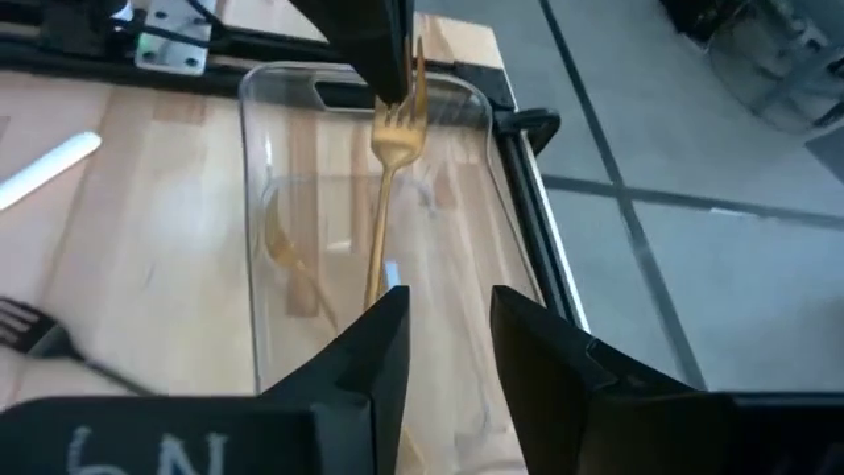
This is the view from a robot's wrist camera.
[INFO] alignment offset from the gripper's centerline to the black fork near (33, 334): 234 millimeters left / 85 millimeters down.
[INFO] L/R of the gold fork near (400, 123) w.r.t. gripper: Left.
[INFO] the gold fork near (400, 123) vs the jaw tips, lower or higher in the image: Higher.
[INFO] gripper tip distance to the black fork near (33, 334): 272 millimeters.
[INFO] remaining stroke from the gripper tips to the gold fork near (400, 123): 105 millimeters.
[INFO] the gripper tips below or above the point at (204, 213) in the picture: Below.
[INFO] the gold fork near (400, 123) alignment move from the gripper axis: 21 millimeters left / 33 millimeters up.
